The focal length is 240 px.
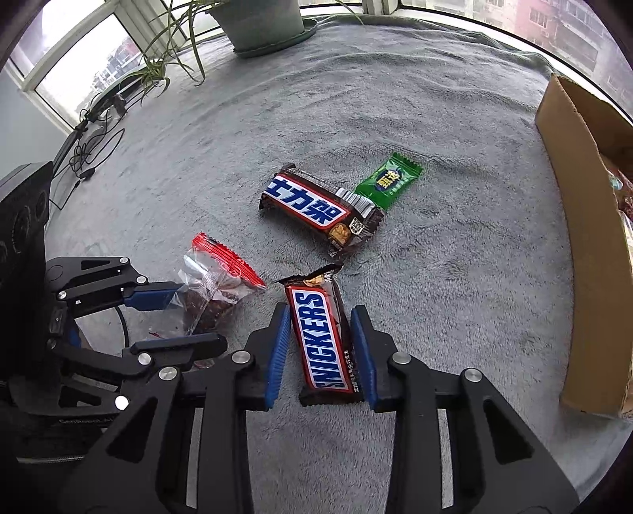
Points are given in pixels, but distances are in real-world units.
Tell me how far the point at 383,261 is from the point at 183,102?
14.68 inches

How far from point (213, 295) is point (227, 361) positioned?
0.06 m

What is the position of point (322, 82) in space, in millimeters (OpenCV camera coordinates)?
(5, -177, 213)

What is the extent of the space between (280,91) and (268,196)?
159mm

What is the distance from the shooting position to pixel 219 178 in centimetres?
19.2

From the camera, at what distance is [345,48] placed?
23.7 centimetres

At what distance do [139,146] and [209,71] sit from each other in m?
0.18

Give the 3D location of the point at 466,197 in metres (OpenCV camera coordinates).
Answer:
(0.097, -0.034, 0.136)

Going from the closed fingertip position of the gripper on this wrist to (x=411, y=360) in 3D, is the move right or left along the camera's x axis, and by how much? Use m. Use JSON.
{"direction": "right", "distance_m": 0.031}

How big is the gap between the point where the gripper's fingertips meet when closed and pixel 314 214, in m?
0.06

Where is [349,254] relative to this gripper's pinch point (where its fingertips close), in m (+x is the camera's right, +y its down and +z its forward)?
(0.017, -0.034, 0.011)

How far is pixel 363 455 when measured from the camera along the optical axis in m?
0.10

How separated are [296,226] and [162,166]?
0.660 ft

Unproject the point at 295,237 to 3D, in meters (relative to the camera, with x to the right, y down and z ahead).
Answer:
(-0.014, -0.008, 0.154)

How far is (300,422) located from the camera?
0.366 feet

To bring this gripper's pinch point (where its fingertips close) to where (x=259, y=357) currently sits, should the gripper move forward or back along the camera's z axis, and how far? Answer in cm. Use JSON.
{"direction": "back", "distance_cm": 5.1}

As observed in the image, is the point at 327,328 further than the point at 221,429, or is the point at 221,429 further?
the point at 327,328

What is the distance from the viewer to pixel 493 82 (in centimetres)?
16.8

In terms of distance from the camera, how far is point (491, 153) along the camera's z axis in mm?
141

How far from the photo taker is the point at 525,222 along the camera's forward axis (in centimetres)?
11.9

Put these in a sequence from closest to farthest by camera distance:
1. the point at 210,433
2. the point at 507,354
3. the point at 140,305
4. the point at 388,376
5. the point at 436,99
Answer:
the point at 210,433, the point at 388,376, the point at 507,354, the point at 140,305, the point at 436,99

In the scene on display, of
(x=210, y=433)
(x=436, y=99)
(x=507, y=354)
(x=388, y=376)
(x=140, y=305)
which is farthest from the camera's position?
(x=436, y=99)

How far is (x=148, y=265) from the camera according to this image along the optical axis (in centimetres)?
18.0

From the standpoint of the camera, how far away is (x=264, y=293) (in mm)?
145

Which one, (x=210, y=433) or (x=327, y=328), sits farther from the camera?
(x=327, y=328)

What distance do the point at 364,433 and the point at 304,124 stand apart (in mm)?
229

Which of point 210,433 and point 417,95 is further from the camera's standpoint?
point 417,95
